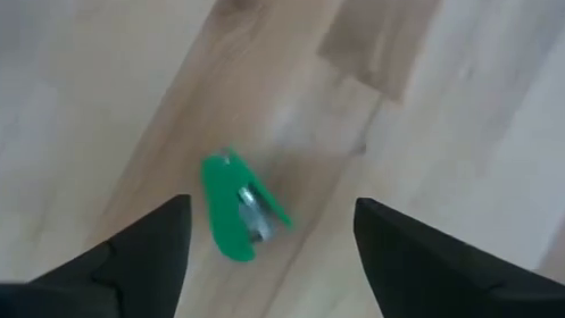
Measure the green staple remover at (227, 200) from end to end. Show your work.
True size ≈ 3.7 cm
Endpoints: (200, 166), (260, 241)
Size in the image = √((260 − 200)² + (241 − 166)²) = 96 px
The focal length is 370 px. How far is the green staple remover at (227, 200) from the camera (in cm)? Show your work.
Distance = focal length × true size ÷ size in the image = 370 × 3.7 ÷ 96 = 14.3 cm
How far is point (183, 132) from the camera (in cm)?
14.4
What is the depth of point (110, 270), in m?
0.063
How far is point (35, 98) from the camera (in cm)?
13.9
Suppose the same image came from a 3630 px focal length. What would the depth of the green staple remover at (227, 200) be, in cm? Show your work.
Distance = focal length × true size ÷ size in the image = 3630 × 3.7 ÷ 96 = 139.9 cm
